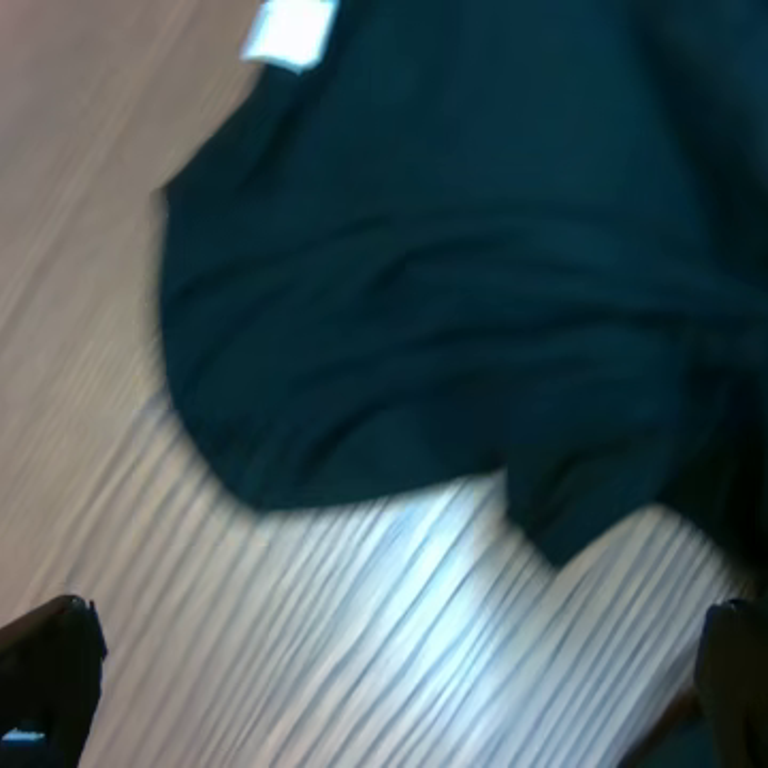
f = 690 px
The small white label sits 0.270 metres from the gripper's fingertips.
